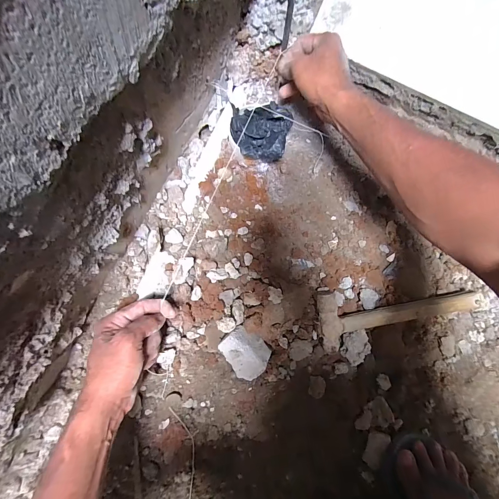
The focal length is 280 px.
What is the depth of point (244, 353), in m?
0.39
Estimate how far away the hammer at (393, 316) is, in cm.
44.3
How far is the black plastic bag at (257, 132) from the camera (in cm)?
44.8
